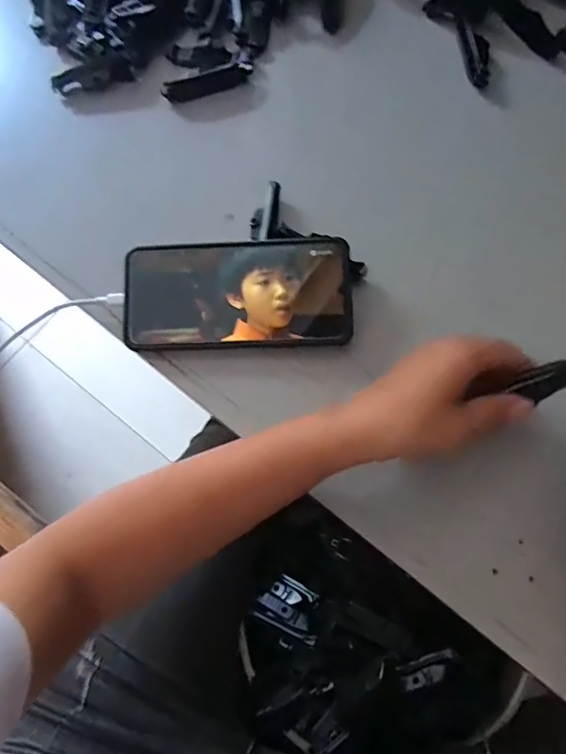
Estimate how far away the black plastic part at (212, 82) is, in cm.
46.0
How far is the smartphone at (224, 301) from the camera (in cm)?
37.9
